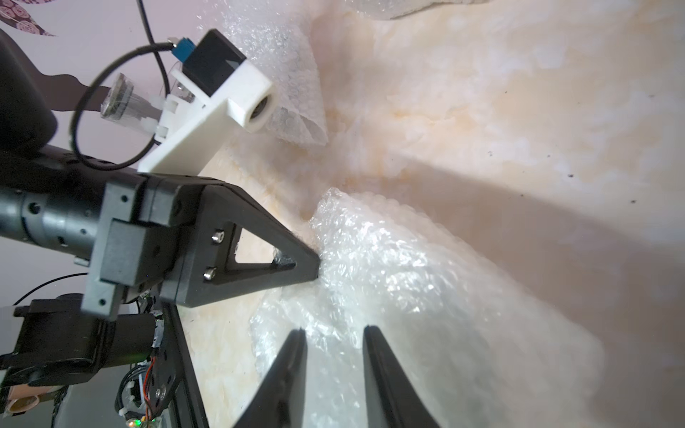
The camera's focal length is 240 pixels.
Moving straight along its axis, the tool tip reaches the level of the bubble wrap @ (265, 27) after 10 inches.
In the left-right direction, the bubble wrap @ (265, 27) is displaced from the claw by 3 inches left.
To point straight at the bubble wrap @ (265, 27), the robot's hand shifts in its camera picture up.
